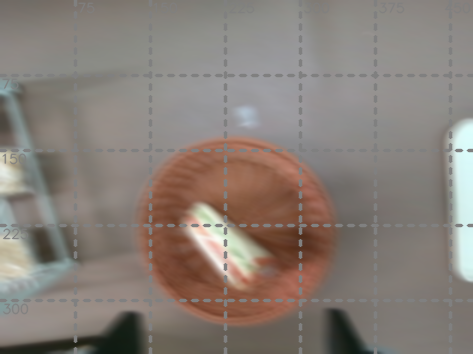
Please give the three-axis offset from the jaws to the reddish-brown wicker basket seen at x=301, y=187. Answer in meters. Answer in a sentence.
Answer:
You'd move 0.083 metres to the right, 0.019 metres up and 0.317 metres forward.
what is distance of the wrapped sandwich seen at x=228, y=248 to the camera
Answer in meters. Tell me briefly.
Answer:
Approximately 0.431 metres.
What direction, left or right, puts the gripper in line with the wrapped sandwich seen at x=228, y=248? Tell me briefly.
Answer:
Left!
